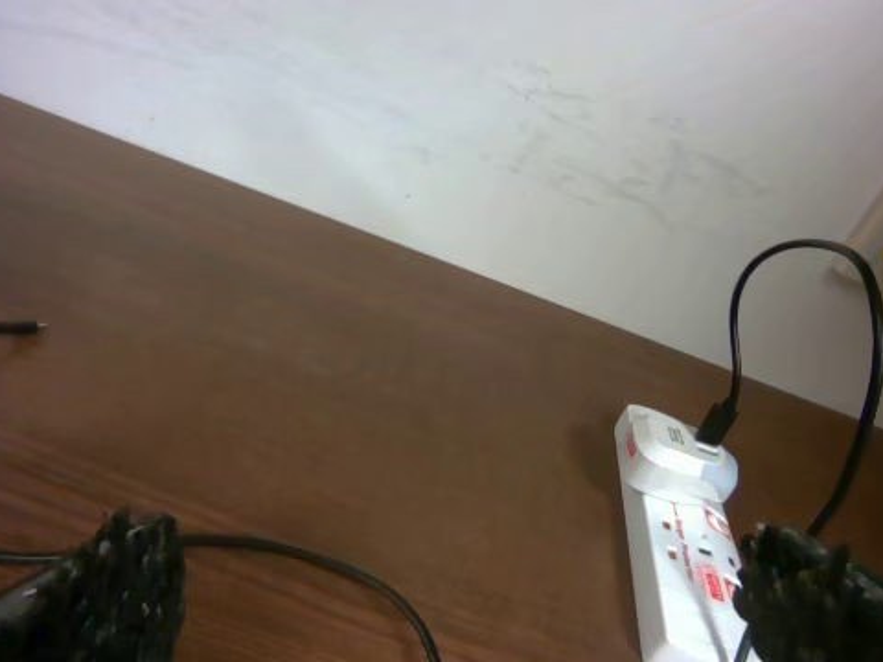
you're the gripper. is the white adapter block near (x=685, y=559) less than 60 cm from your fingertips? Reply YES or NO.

YES

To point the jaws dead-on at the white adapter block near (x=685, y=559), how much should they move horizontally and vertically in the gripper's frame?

11.7 cm to the right and 18.3 cm down

